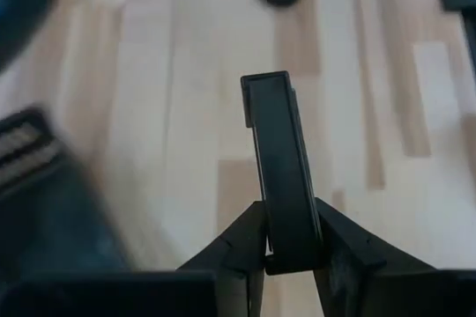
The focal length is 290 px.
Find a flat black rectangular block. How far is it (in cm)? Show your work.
Pixel: (282, 158)
Endpoints: (268, 73), (296, 271)
Size in the image = √((296 − 268)² + (271 − 73)²) = 200 px
Physical size ≈ 6.2 cm
Depth = focal length × physical size ÷ size in the image = 290 × 6.2 ÷ 200 = 9.0 cm
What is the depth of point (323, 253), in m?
0.081
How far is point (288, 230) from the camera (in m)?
0.082
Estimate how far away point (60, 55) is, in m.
0.242
